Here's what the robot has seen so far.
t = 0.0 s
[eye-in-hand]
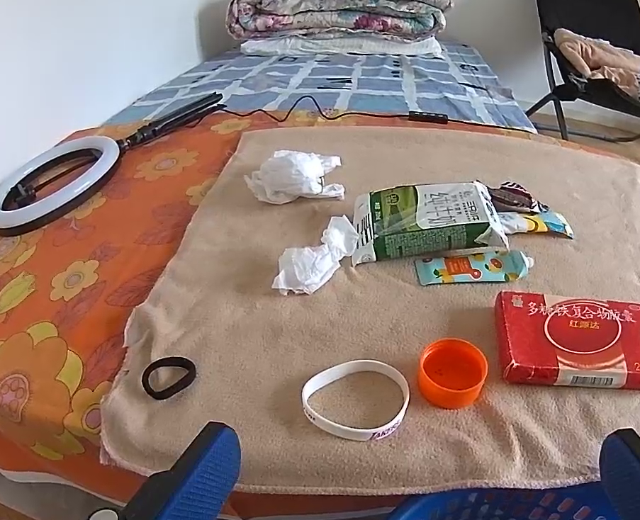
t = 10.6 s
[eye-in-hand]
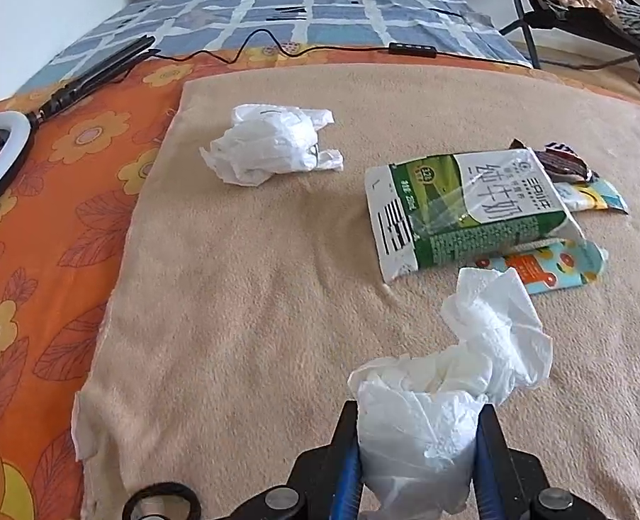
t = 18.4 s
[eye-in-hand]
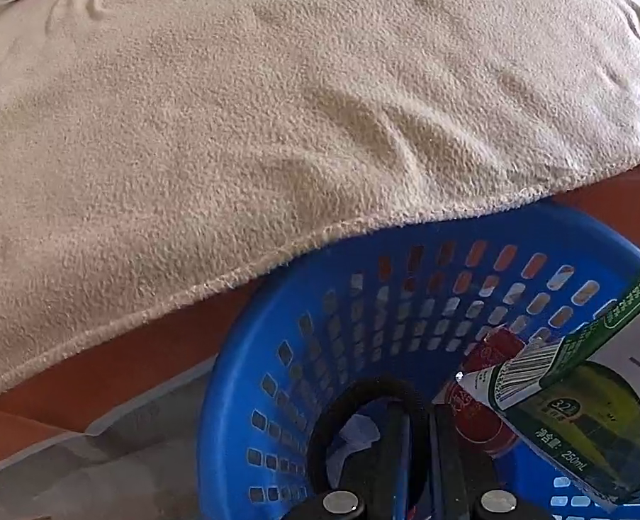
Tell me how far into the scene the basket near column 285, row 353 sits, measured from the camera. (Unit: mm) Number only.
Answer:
208
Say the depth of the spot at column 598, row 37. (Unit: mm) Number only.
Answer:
195
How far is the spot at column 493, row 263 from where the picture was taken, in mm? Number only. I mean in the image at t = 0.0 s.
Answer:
373
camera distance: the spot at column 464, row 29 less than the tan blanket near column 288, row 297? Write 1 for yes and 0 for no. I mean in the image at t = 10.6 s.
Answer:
0
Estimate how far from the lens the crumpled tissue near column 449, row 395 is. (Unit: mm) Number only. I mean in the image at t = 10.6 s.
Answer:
97
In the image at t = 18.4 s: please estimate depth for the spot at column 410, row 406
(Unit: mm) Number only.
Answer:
108
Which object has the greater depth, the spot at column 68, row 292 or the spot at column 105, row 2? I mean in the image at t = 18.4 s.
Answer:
spot at column 105, row 2
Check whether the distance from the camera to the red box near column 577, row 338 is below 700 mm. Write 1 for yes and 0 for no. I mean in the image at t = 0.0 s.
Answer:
1
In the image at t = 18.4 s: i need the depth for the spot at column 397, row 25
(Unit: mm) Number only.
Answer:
181
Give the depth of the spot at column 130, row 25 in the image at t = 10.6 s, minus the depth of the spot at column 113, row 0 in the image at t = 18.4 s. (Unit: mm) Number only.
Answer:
664
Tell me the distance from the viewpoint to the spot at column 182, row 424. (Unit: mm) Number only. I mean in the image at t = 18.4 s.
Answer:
395
